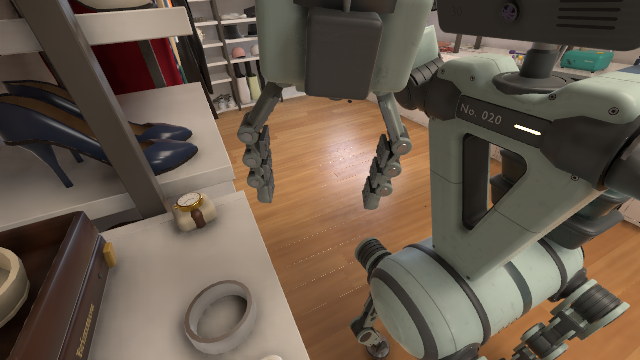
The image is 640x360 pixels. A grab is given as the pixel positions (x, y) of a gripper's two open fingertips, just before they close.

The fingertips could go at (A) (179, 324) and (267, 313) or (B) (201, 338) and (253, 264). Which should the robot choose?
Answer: A

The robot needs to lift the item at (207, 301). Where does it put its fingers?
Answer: [[177, 349], [262, 291]]

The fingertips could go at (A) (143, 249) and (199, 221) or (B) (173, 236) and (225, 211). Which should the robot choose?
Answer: B

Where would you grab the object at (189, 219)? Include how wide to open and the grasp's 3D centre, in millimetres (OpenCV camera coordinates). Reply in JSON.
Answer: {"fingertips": [[169, 228], [222, 206]], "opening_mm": 72, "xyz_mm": [-170, 51, 368]}

